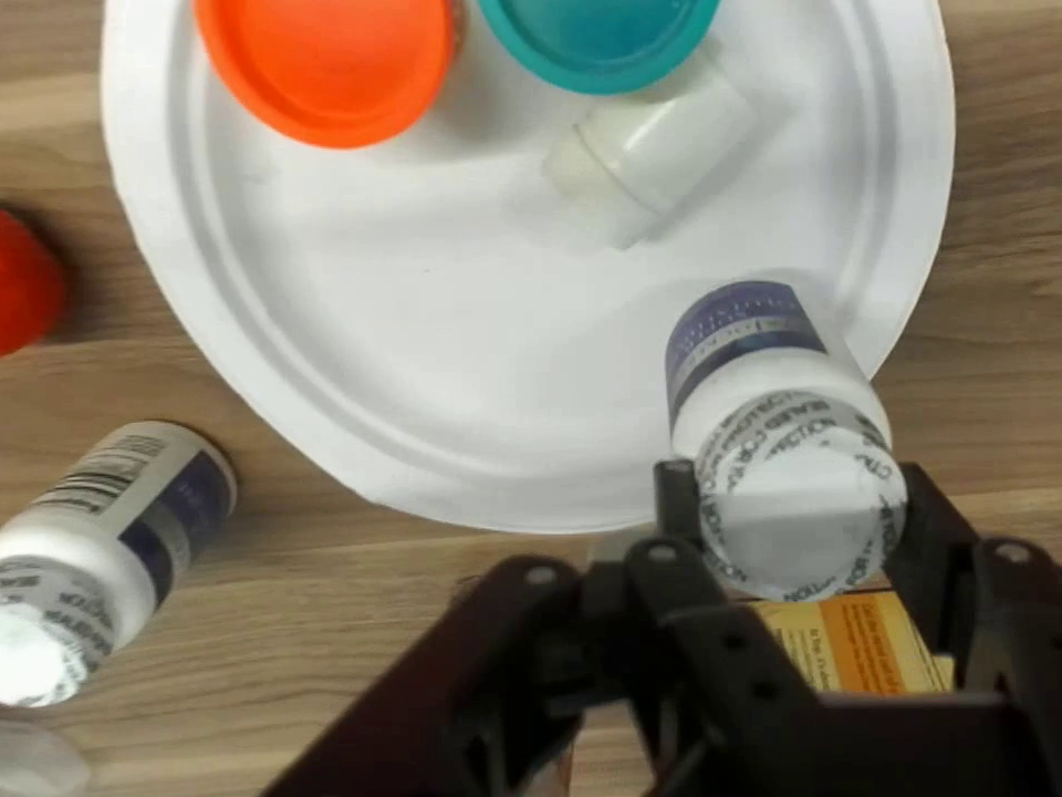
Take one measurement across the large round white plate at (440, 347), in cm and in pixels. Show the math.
Real span ~ 21.7 cm
Opposite edges: (151, 266), (929, 266)
Apparent span = 929 - 151 = 778 px
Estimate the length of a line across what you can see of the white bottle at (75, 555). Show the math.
Real span ~ 4.4 cm
Opposite edges: (27, 507), (144, 624)
Apparent span = sqrt((144 - 27)**2 + (624 - 507)**2) = 165 px
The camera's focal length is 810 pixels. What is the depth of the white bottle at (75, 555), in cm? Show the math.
Depth = focal length * real span / apparent span = 810 * 4.4 / 165 = 21.6 cm
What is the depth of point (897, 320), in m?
0.234
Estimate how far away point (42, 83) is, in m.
0.221
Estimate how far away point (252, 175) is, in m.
0.228
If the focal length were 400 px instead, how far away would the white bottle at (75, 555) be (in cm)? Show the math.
Depth = focal length * real span / apparent span = 400 * 4.4 / 165 = 10.7 cm
